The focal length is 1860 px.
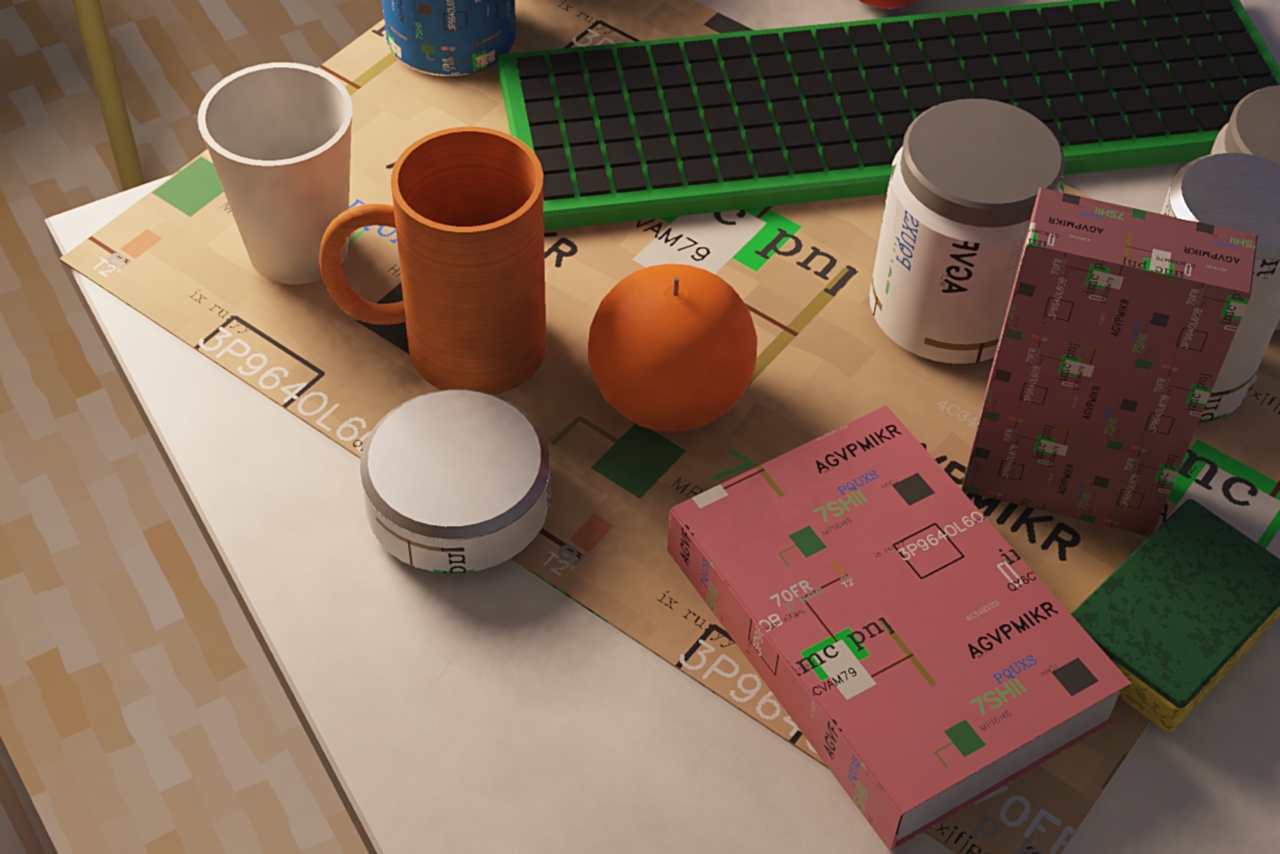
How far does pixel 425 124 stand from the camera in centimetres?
101.8

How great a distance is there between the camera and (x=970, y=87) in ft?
3.354

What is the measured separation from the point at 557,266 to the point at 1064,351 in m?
0.285

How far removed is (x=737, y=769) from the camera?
777 millimetres

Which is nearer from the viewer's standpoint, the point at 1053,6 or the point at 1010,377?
the point at 1010,377

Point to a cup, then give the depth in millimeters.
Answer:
(287, 190), 879 millimeters

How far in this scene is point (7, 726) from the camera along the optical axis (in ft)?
6.029

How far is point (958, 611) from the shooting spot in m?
0.788

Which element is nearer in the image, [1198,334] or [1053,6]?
[1198,334]

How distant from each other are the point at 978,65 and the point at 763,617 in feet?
1.314

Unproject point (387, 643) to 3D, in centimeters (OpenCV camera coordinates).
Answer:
(-11.0, 9.4, 81.1)

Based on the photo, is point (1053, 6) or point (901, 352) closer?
point (901, 352)

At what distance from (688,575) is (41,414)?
1.435 metres

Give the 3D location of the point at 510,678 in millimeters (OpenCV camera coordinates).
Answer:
(-56, 108, 802)

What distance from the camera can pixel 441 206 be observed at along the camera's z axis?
34.72 inches

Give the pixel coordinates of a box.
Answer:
[1107, 359]

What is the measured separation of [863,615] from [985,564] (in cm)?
6.1

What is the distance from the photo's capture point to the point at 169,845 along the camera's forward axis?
1762 mm

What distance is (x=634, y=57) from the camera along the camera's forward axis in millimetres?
1031
